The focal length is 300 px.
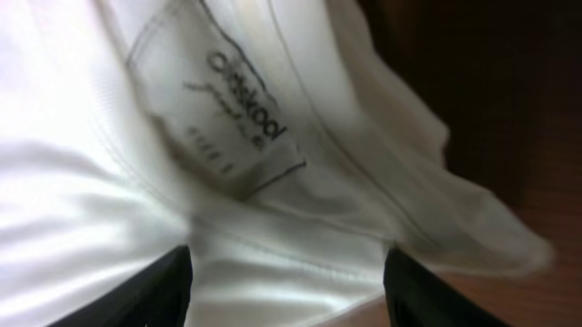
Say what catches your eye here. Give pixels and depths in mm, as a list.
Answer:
- neck label (227, 118): 104 mm

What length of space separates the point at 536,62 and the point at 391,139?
0.186 ft

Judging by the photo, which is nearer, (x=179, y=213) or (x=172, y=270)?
(x=172, y=270)

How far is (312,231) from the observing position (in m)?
0.11

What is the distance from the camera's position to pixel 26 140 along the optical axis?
110 millimetres

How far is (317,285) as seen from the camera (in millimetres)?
116

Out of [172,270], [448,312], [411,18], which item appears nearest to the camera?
[448,312]

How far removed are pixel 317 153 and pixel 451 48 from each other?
5.9 cm

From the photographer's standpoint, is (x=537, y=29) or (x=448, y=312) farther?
(x=537, y=29)

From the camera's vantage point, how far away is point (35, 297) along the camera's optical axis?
0.405 ft

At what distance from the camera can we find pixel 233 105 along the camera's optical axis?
0.10m

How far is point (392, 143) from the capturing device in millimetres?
102

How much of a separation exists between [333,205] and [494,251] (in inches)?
2.56

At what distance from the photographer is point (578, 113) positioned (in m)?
0.10

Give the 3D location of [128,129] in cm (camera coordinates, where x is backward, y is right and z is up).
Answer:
(-10.6, -5.8, 1.2)

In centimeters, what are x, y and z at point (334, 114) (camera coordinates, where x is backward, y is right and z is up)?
(-9.9, 1.5, 1.6)

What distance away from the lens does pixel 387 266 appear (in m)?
0.09

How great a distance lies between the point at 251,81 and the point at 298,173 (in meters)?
0.04
